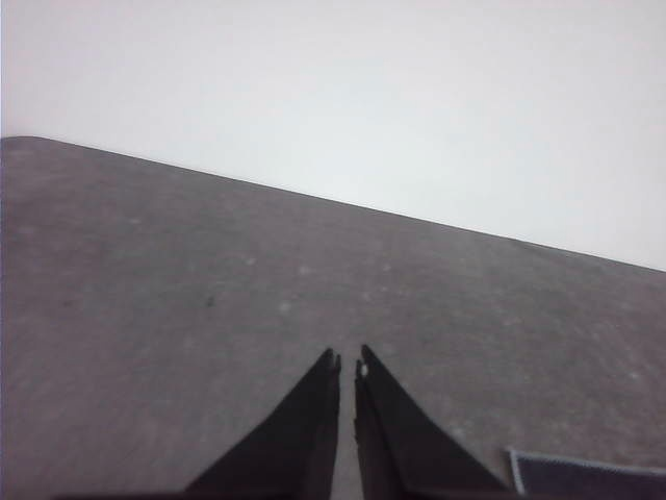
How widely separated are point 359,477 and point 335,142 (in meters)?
0.47

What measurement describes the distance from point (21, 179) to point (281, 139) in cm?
33.5

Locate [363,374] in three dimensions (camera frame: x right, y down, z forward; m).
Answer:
(0.004, 0.029, 0.109)

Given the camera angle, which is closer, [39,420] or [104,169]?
[39,420]

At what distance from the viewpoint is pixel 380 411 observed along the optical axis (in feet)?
0.30

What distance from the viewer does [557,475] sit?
42.7cm

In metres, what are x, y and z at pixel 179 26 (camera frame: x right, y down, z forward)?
(-0.216, -0.288, 0.616)

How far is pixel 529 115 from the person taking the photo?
0.69 m

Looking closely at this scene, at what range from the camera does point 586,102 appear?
0.68 m

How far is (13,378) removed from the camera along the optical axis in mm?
370

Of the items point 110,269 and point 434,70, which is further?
point 434,70

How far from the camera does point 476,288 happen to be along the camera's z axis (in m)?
0.65

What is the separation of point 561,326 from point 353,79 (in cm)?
43.5

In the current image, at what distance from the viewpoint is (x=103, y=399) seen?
0.38 meters

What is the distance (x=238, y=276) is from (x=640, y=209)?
65.8cm

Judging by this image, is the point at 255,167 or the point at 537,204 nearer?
the point at 255,167

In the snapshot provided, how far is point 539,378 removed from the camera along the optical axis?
1.742 ft

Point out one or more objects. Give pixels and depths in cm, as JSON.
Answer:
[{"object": "cloth", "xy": [583, 474], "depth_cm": 43.3}]
